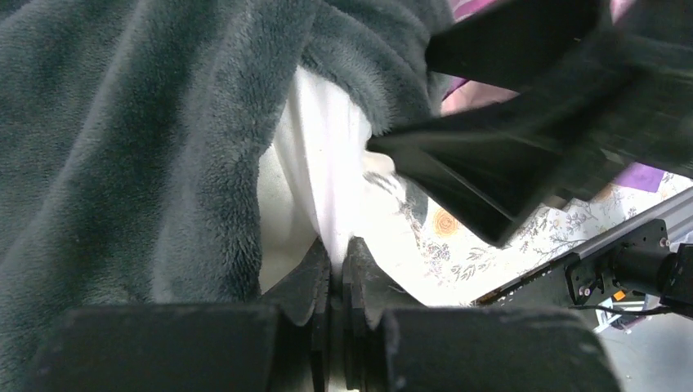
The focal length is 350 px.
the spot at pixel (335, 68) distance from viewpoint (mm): 135
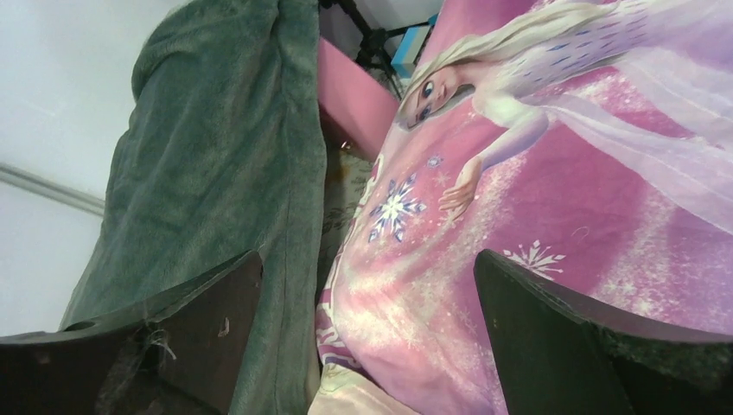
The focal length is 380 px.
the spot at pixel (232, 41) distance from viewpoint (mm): 347
